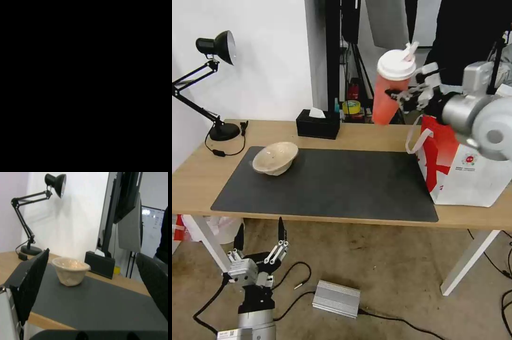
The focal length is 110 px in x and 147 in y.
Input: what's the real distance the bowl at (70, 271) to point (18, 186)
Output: I'd say 81.0 cm.
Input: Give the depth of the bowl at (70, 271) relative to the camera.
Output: 44.2 cm from the camera.
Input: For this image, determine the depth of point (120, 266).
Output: Somewhere near 304.0 cm.
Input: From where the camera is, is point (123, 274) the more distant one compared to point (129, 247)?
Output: yep
